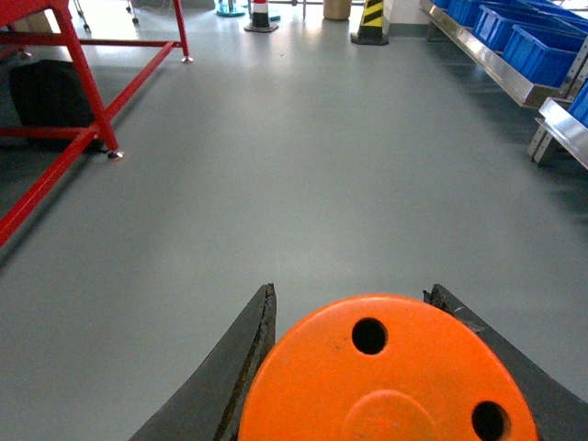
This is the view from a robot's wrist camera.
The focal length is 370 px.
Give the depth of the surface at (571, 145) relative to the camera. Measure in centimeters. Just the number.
144.6
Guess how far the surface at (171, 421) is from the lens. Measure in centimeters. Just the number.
6.2
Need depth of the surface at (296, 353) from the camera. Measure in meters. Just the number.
0.064
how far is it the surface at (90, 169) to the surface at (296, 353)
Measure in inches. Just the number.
78.9
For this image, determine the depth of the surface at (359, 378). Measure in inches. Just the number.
2.4
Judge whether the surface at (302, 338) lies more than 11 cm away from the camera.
No.
